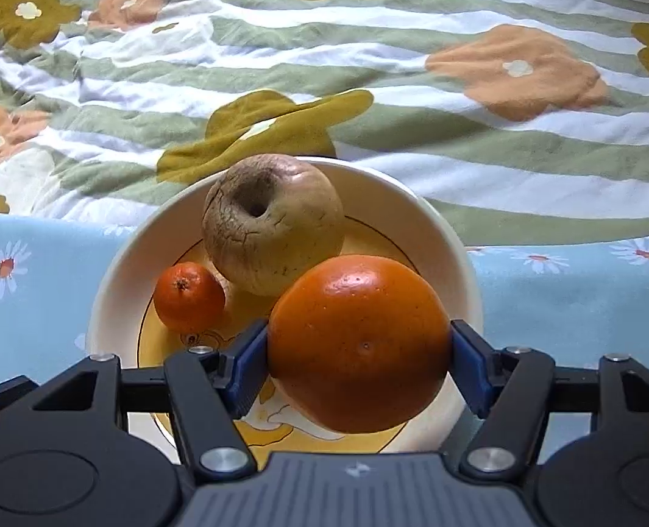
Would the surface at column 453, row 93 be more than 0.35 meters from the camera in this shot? yes
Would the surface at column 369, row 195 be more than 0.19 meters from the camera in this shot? yes
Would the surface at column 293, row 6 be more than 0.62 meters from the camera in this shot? yes
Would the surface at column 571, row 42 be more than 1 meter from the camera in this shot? no
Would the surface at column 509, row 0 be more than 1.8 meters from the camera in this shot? no
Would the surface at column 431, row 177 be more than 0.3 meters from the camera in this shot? yes
